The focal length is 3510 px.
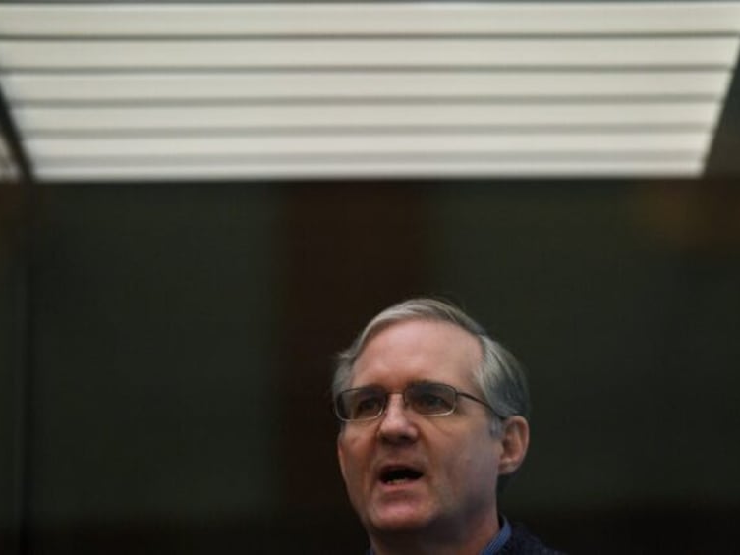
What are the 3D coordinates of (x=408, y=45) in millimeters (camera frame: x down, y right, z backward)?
(-886, 146, -13414)

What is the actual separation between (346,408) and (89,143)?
9209mm

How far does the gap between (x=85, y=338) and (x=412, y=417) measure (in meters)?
10.1

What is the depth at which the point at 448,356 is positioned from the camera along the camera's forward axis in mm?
5656

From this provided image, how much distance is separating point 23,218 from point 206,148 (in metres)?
0.86

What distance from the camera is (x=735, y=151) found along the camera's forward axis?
47.3ft

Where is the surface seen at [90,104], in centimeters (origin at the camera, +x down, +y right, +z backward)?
(-69, -111, -1402)

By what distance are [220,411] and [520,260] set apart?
1461 millimetres

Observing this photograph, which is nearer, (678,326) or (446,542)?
(446,542)

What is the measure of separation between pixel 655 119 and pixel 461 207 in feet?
3.89

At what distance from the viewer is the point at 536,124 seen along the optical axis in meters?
14.5

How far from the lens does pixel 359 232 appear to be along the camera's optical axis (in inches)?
599

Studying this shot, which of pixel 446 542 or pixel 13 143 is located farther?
pixel 13 143

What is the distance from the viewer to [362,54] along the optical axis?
44.5 feet

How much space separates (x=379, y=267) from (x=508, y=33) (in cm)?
217

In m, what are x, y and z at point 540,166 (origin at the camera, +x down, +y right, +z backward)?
(-0.48, 0.73, -15.05)

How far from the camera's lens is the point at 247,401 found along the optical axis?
50.3ft

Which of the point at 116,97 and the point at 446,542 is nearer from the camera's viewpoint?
the point at 446,542

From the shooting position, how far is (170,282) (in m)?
15.3

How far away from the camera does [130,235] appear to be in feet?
50.3

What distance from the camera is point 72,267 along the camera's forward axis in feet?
50.2
